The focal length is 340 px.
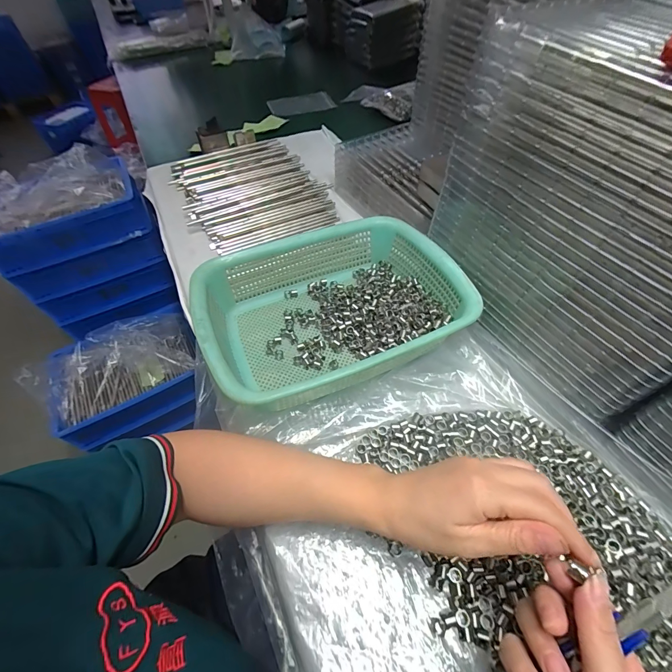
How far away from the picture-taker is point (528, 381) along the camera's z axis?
369 millimetres

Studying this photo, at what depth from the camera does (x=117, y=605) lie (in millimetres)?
203

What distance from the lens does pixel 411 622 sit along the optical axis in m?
0.259

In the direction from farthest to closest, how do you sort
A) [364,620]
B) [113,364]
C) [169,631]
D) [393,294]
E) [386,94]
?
[113,364], [386,94], [393,294], [364,620], [169,631]

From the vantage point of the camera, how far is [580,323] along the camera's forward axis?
30.0 cm

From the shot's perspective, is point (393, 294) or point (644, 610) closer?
point (644, 610)

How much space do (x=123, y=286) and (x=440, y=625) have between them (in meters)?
1.156

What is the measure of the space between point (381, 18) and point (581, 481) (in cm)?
121.4

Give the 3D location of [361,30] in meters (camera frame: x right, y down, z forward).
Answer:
(0.079, -0.936, 1.030)

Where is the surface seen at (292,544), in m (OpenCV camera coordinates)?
(-0.038, 0.181, 0.293)

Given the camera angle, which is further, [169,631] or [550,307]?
[550,307]

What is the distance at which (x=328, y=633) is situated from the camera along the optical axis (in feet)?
0.837

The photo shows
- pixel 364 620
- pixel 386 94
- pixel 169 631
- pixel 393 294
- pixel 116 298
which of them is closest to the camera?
pixel 169 631

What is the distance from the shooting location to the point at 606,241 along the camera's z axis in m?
0.256

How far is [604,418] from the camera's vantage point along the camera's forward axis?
1.041 feet

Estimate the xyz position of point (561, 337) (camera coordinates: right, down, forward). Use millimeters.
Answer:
(216, 2, 322)

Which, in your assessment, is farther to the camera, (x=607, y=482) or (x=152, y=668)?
(x=607, y=482)

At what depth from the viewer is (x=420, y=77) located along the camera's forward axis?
580 millimetres

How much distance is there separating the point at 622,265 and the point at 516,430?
0.177 metres

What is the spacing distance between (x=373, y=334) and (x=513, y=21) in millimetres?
301

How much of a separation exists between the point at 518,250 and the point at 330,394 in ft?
0.791

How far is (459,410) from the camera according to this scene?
364mm

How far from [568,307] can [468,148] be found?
7.48 inches
